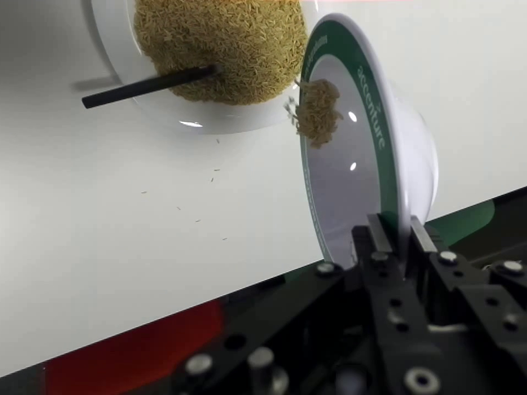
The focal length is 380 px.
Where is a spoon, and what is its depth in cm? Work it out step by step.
Position in the image: (139, 88)
Endpoints: (82, 102), (220, 68)
Apparent size = √((220 − 82)² + (102 − 68)²) = 142 px
Physical size ≈ 13.6 cm
Distance from the camera = focal length × physical size ÷ apparent size = 380 × 13.6 ÷ 142 = 36.4 cm
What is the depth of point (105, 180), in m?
0.488
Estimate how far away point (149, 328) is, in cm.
88.4
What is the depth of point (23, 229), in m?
0.514
